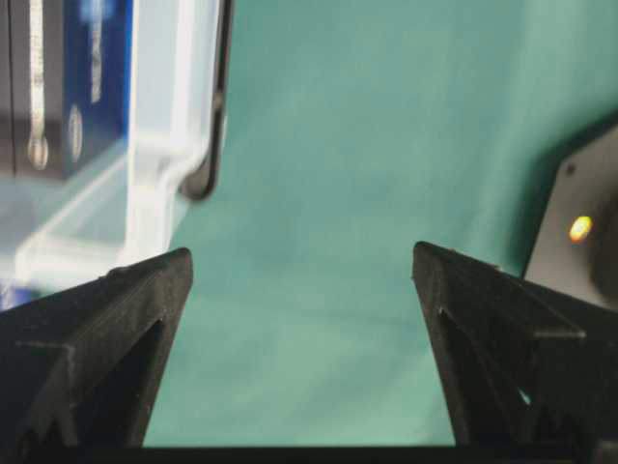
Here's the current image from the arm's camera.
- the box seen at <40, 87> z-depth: 10.1 in
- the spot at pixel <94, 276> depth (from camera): 9.4 in
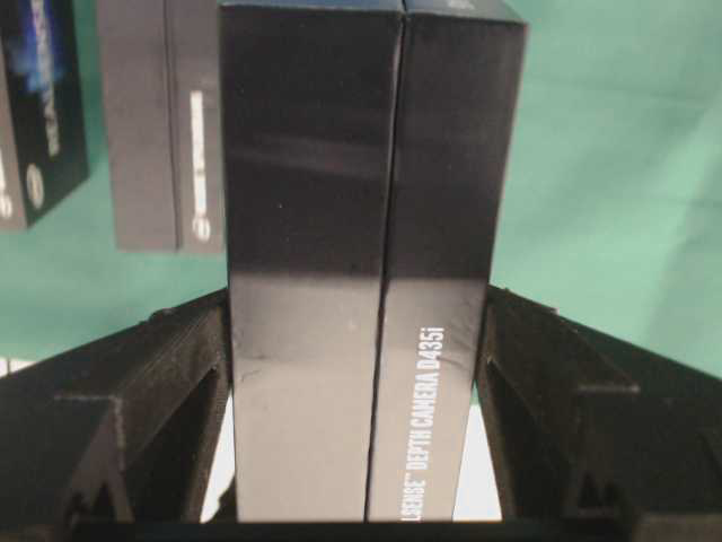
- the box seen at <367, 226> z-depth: 5.3 in
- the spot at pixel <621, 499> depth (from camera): 3.2 in
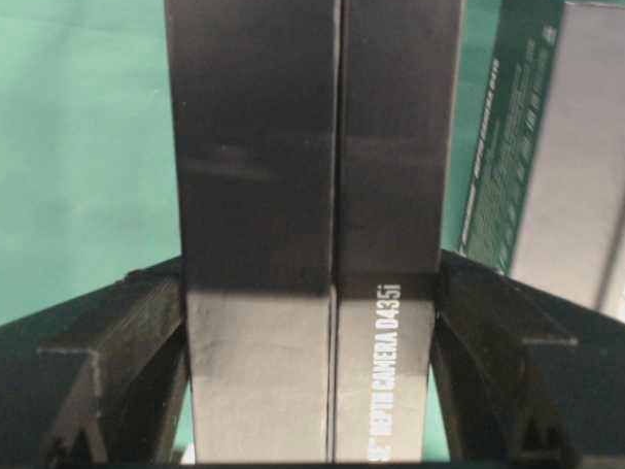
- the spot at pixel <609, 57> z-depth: 7.9 in
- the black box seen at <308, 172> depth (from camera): 4.8 in
